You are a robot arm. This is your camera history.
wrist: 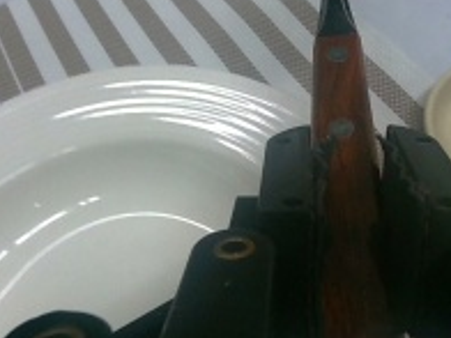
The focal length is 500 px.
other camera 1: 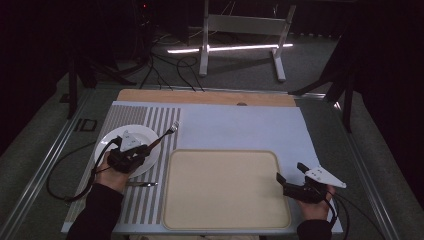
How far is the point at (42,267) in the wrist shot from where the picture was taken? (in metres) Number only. 0.203
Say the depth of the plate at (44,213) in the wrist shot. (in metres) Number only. 0.207
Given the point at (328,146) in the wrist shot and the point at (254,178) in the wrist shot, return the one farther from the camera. point at (254,178) in the wrist shot
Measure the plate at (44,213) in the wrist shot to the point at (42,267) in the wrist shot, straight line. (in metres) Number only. 0.021
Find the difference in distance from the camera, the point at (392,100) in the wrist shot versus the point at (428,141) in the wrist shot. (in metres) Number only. 0.120
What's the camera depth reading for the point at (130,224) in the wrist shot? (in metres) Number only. 0.204
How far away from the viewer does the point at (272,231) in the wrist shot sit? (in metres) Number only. 0.080
